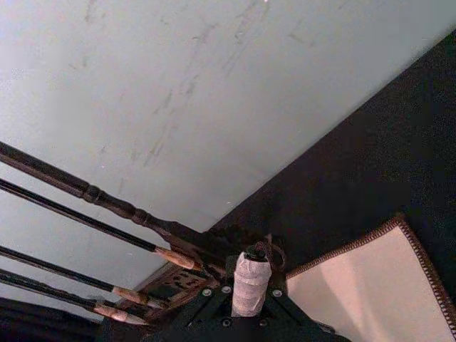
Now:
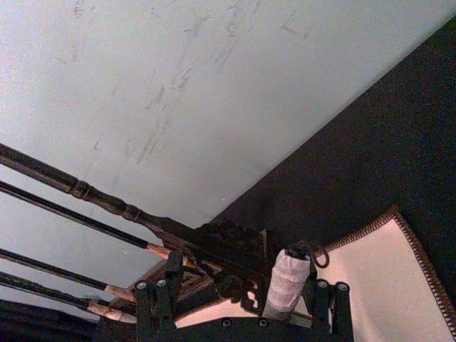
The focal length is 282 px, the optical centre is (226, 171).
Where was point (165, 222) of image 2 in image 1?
[173, 226]
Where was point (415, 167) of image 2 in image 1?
[420, 175]
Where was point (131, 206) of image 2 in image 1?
[140, 210]
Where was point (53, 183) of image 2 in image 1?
[65, 188]
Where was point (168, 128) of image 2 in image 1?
[175, 133]
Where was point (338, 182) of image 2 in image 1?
[343, 187]
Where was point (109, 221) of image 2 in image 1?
[117, 224]
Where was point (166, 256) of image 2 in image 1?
[173, 260]
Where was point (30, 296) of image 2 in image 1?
[35, 296]
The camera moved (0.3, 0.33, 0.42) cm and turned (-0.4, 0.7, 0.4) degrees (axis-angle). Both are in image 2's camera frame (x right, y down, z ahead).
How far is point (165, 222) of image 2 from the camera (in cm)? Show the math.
Same point in image 1: (173, 226)
Lens distortion: small
Corrected for the turn = (173, 226) rotated by (0.4, -0.7, -0.4) degrees = (170, 224)
Disparity in x = 170 − 165 = 5 px, too small to triangulate
Depth by eye ≈ 23.2 cm
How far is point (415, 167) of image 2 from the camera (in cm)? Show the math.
Same point in image 1: (420, 175)
Lens distortion: small
Corrected for the turn = (420, 175) rotated by (0.4, -0.7, -0.4) degrees = (415, 172)
Disparity in y = 172 − 167 = 5 px, too small to triangulate
Depth by eye ≈ 21.6 cm
